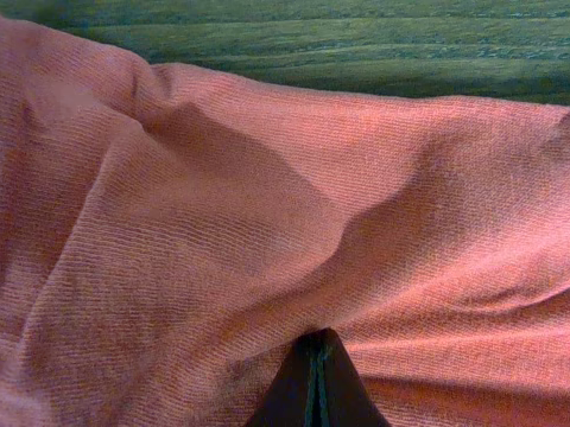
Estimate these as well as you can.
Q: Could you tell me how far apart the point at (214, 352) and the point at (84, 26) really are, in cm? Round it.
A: 9 centimetres
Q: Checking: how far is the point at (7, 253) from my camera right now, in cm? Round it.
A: 10 centimetres
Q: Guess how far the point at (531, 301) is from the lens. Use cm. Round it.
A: 9 centimetres
